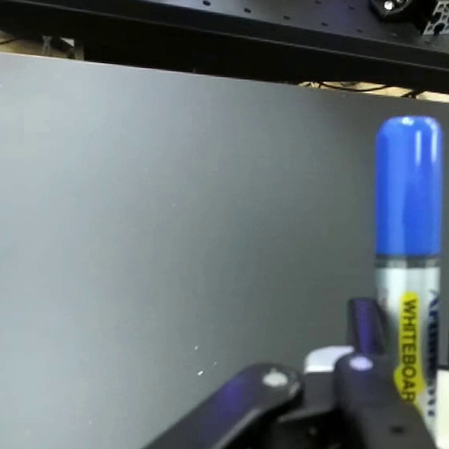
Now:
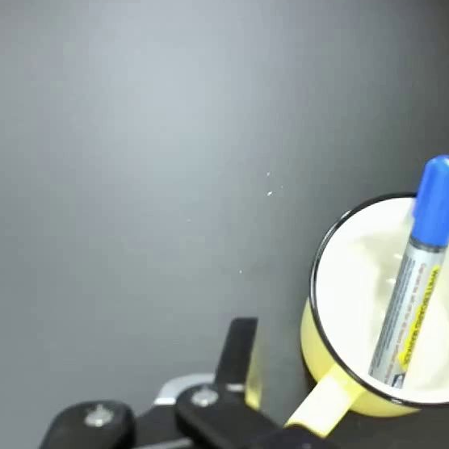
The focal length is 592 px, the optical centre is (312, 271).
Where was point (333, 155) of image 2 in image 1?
[276, 320]
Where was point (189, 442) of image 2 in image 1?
on the gripper
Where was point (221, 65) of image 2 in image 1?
[126, 220]
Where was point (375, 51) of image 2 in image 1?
[306, 200]
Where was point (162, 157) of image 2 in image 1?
[51, 339]
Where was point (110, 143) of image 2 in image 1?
out of view
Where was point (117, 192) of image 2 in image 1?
out of view
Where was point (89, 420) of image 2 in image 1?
on the gripper
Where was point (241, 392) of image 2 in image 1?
on the gripper
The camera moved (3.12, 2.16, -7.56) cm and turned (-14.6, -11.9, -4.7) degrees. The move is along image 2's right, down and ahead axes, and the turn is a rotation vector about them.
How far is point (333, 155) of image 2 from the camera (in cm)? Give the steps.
Match in image 1: (276, 320)
Lens distortion: small
With the camera's turn undone = (276, 320) rotated by (14.6, 11.9, 4.7) degrees = (403, 169)
Shift in x = 403 - 333 = 70 px
Pixels from centre = 403 - 312 = 91 px
Depth = (focal length * move right - pixels from centre * move ahead) / shift = (592 * 3.12 - 91 * (-7.56)) / 70 = (1847.04 - (-687.96)) / 70 = 2535 / 70 = 36.2 cm
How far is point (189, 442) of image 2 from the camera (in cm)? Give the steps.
Match in image 1: it moves with the camera, so can't triangulate
Estimated depth: about 11.1 cm
